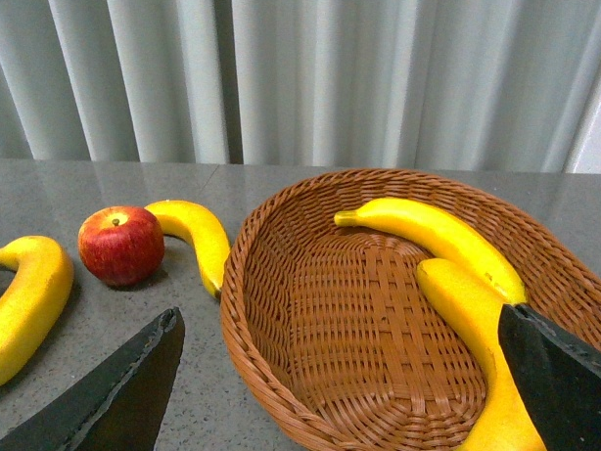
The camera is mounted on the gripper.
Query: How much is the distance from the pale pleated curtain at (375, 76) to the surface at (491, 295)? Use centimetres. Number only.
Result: 42.7
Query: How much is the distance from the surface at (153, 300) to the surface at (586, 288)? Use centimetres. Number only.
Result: 33.1
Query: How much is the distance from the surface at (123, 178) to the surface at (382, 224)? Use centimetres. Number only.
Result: 39.4
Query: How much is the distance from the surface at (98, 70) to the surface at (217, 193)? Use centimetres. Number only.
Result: 27.7
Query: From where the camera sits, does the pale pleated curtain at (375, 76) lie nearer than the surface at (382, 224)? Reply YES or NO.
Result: NO
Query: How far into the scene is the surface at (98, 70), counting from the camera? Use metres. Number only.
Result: 0.588
